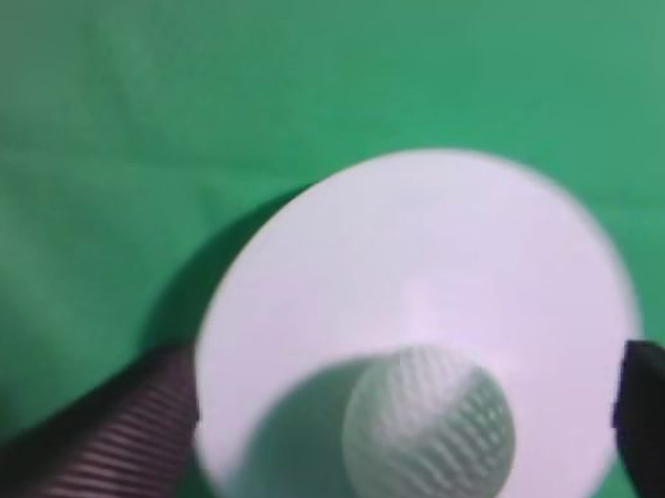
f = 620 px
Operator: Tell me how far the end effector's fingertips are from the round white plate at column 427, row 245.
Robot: 6.2 cm.
